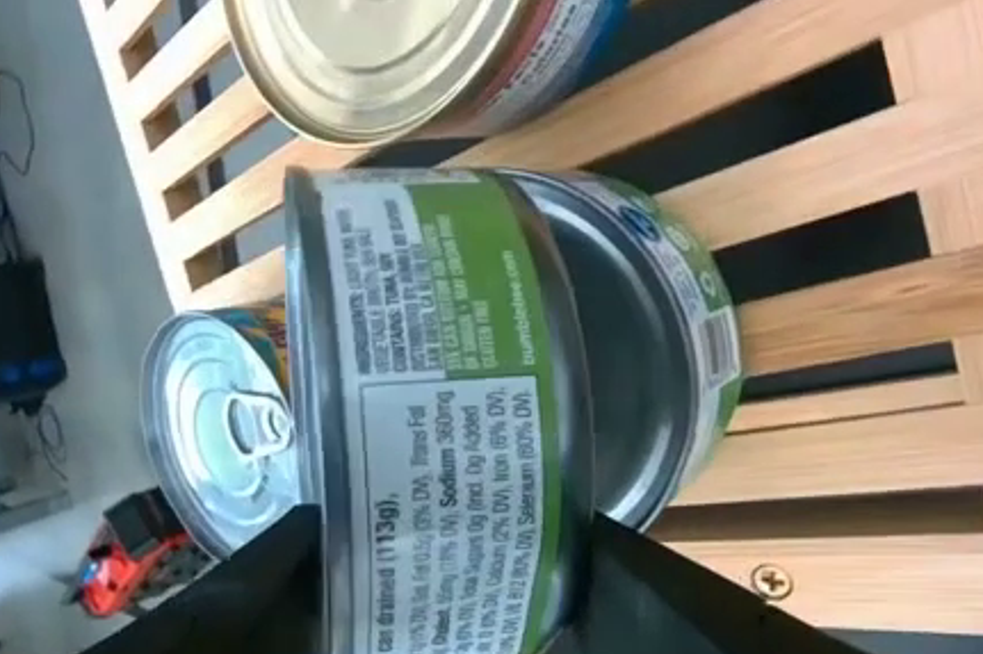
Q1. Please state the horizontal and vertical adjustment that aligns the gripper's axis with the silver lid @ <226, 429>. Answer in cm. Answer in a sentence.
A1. To line the gripper up with the silver lid @ <226, 429> in its own frame, it should move 5.9 cm to the left and 2.8 cm down.

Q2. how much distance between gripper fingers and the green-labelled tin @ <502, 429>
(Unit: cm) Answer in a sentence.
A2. The gap between the jaw tips and the green-labelled tin @ <502, 429> is about 2.4 cm.

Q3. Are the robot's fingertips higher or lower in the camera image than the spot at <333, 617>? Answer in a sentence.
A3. The robot's fingertips are higher in the camera image.

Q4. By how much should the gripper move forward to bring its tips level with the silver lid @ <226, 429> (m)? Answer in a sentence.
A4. The along-axis distance from the fingertips to the silver lid @ <226, 429> works out to 0.118 m.

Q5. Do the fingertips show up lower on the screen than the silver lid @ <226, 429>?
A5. Yes.

